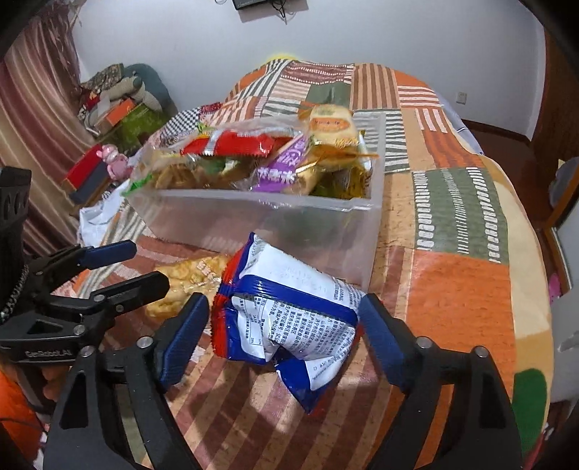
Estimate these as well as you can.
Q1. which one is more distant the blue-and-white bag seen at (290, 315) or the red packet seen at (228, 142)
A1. the red packet

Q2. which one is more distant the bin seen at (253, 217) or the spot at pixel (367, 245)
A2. the bin seen at (253, 217)

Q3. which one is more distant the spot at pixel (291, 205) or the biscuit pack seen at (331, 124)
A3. the biscuit pack seen at (331, 124)

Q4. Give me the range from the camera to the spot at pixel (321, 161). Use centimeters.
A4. ~13 cm

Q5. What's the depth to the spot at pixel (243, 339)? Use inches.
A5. ~4 in

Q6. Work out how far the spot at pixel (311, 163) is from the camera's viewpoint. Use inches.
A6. ~5 in

